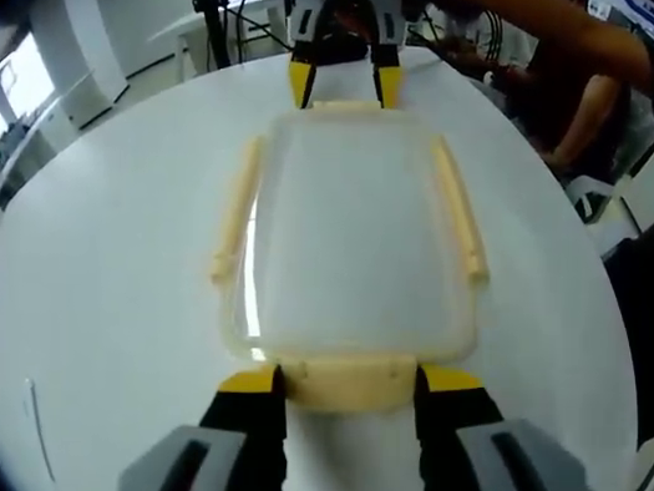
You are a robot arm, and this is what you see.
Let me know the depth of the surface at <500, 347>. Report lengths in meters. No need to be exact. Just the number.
0.12
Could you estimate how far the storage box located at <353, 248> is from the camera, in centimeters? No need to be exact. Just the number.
16
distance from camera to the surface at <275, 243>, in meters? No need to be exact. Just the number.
0.16
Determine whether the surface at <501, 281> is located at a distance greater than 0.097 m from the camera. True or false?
true
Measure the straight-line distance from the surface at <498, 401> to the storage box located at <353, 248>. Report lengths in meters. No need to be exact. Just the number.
0.13
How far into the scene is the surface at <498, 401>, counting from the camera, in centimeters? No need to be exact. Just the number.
10
